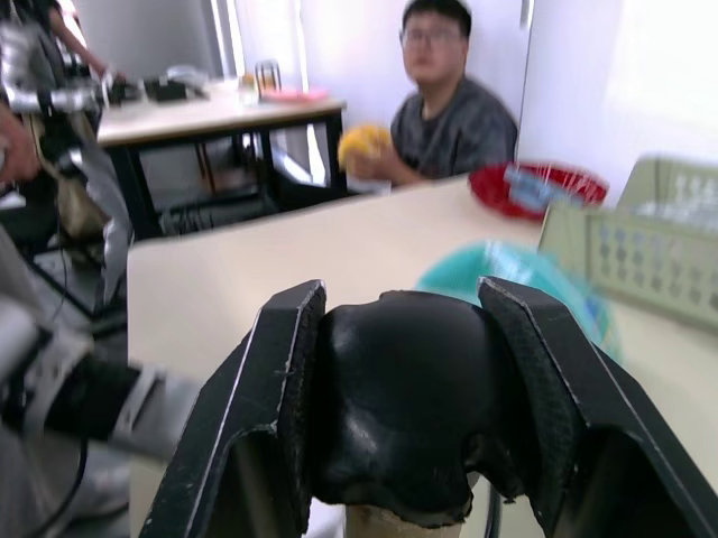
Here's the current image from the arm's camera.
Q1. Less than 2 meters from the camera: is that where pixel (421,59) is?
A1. Yes.

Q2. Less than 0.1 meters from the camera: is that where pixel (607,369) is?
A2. Yes.

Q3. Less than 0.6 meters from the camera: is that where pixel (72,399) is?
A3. Yes.

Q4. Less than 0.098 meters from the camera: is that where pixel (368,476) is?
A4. Yes.

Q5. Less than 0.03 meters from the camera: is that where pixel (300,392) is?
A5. No.

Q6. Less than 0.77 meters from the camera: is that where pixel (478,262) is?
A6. Yes.

